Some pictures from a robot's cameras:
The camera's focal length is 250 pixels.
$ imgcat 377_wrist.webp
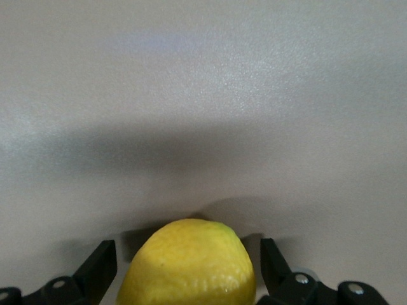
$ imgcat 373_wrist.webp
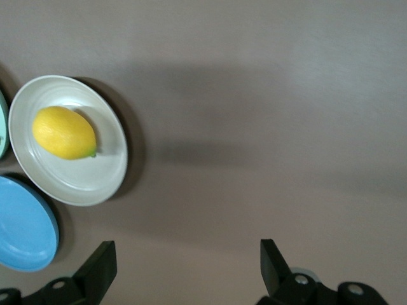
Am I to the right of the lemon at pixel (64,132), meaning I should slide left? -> yep
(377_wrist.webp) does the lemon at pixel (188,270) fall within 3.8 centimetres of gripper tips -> nope
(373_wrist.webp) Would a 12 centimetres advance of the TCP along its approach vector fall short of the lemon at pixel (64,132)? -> yep
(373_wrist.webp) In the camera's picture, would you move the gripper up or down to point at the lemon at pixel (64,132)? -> Up, toward the lemon at pixel (64,132).
